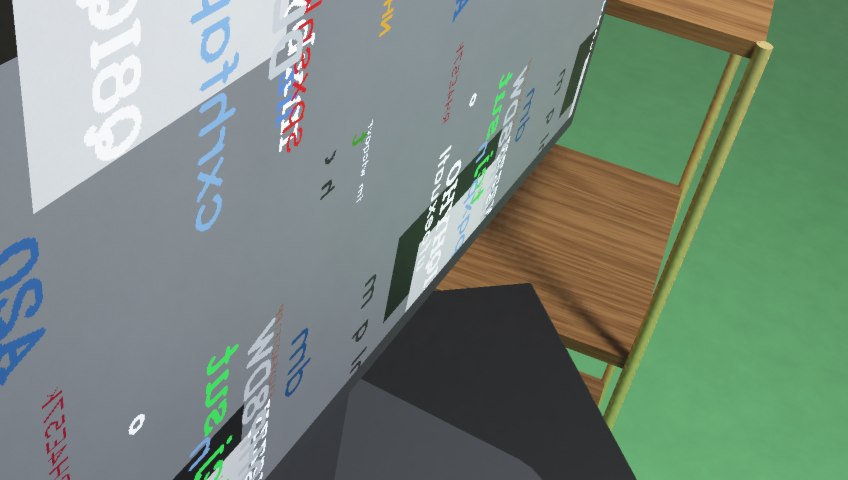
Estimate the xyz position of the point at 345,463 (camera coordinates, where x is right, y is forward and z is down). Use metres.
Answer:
(-0.039, 0.509, 0.111)

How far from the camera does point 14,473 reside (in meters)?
0.206

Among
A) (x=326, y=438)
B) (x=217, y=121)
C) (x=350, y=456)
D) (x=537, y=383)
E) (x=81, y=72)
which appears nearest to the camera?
(x=81, y=72)

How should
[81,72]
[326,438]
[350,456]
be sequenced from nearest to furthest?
1. [81,72]
2. [326,438]
3. [350,456]

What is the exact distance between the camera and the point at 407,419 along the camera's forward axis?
1.763 feet

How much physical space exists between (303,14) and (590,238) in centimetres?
83.0

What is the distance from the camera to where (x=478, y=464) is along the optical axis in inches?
20.55

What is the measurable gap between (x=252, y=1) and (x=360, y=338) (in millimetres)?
190

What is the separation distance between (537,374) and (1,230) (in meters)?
0.450

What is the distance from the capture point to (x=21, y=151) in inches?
6.58

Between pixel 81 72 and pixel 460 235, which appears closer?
pixel 81 72

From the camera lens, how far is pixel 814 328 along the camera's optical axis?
201.8 cm

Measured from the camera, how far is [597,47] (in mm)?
2795

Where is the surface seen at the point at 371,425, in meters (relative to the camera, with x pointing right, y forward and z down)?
(-0.027, 0.530, 0.096)

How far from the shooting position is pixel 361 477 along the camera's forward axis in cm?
50.4

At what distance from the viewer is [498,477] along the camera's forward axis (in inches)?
20.38

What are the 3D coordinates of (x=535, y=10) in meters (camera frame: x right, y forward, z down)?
(0.045, 0.413, -0.092)

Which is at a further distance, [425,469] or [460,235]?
[425,469]

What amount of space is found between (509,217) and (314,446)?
0.646 metres

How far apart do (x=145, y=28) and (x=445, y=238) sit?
260mm

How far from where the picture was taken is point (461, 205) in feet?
1.427

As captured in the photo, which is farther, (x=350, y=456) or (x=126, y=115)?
(x=350, y=456)

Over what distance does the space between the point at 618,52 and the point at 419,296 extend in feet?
8.114
